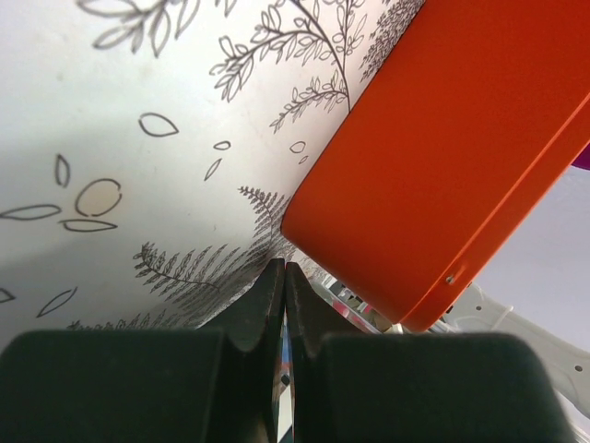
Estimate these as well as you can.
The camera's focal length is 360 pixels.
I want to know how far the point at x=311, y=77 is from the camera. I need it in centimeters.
Approximately 8.3 cm
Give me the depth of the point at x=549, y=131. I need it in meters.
Approximately 0.091 m
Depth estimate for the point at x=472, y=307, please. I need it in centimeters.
Approximately 49.7 cm
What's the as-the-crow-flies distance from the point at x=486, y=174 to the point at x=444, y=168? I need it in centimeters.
Approximately 1.1 cm
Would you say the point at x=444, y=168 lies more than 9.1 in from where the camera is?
No
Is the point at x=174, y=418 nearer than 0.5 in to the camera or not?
No
